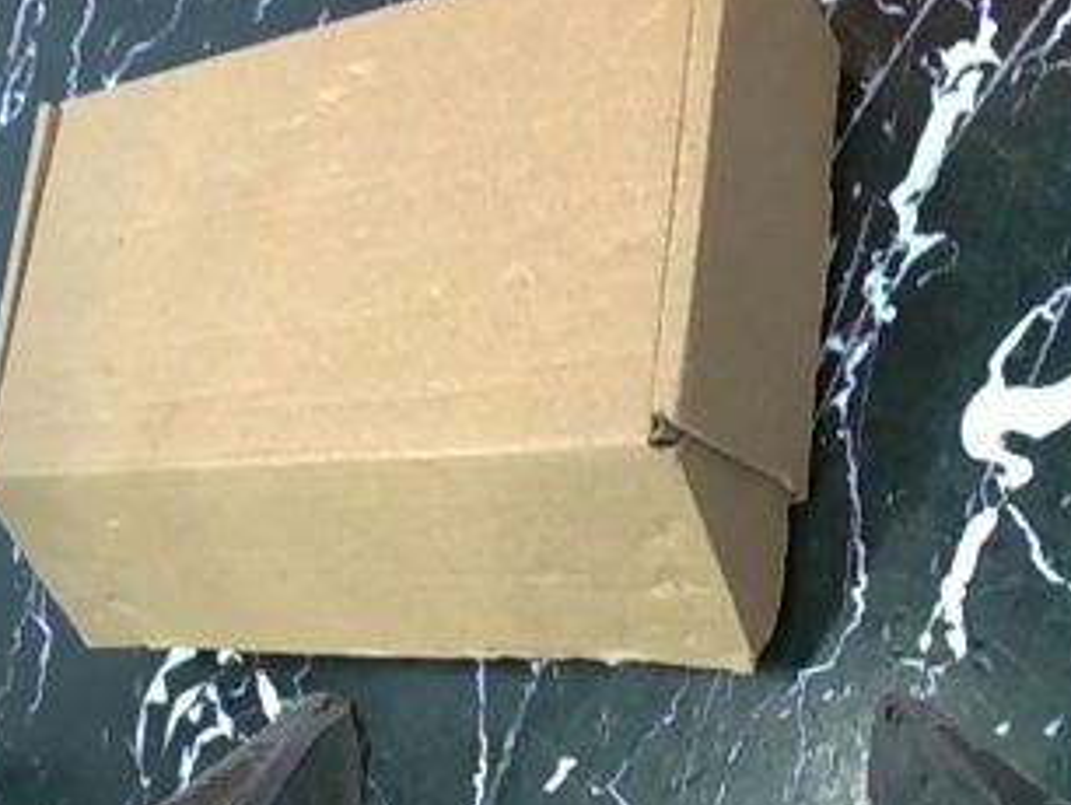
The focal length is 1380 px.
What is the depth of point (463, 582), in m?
0.256
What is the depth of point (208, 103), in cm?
28.7
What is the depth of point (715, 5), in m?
0.222
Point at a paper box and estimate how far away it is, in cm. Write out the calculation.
Pixel: (383, 302)
Edges: (392, 655), (415, 1)
Apparent size = sqrt((415 - 392)^2 + (655 - 1)^2) = 654 px
Actual size: about 12.7 cm
Distance from the camera = focal length * actual size / apparent size = 1380 * 12.7 / 654 = 26.8 cm
